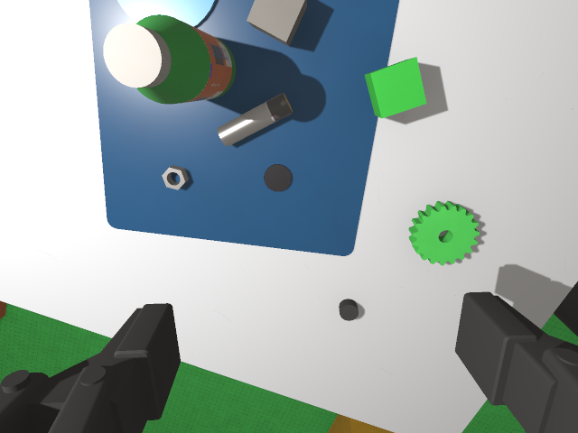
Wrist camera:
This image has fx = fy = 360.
Distance the end effector must still advance to draw level with the spot at pixel 569,252? Report lengths in cm. Tell me briefly.
Answer: 21.7 centimetres forward.
From the fingertips, how would one move along the gripper's axes to arrive at the cube @ 277,17? Report lengths in cm. Tell me briefly.
Answer: Estimate: 1.0 centimetres left, 11.4 centimetres up and 20.8 centimetres forward.
How much higher or lower than the tool line is the bottle, as seen by the wrist camera? Report lengths in cm. Tell me briefly.
Answer: You need 7.9 centimetres up.
what in-plane offset gets the end effector aligned with the battery in the wrist cam view
Report lengths in cm. Tell me briefly.
Answer: You'd go 3.0 centimetres left and 4.0 centimetres up.
Sideways, where's the bottle compared to the fingertips? Report lengths in cm. Tell me briefly.
Answer: Something like 6.8 centimetres left.
Please state the horizontal and vertical adjustment that aligns the gripper's axis with the block @ 396,87. Report lengths in cm. Tell me briefly.
Answer: Move 7.8 centimetres right and 6.6 centimetres up.
How far should I advance the hand so its fingertips are level with the bottle? Report lengths in cm. Tell me briefly.
Answer: Estimated 12.4 centimetres.
